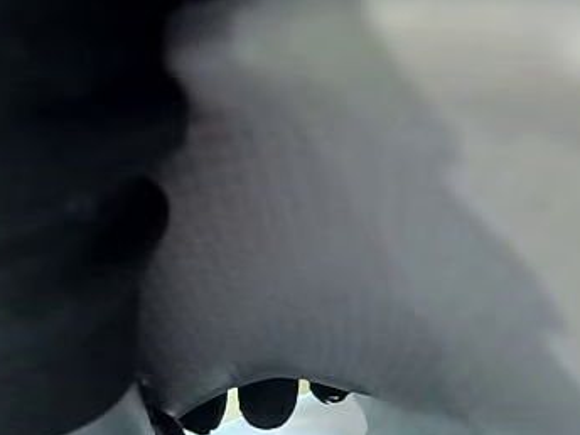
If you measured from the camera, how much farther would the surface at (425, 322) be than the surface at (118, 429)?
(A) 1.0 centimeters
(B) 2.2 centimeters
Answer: B
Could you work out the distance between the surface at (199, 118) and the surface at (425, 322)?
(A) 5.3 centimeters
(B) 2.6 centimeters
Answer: A
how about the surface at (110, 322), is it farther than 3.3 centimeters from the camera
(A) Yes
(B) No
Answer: A
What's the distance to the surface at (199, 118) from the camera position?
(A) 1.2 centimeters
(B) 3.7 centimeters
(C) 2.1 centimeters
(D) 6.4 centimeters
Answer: D
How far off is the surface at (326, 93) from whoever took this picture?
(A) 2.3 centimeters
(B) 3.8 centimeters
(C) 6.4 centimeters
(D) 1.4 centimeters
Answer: C
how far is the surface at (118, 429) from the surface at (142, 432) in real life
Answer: 0.6 centimeters
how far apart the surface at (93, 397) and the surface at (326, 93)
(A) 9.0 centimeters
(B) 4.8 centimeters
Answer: B
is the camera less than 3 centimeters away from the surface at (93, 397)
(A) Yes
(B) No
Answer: B
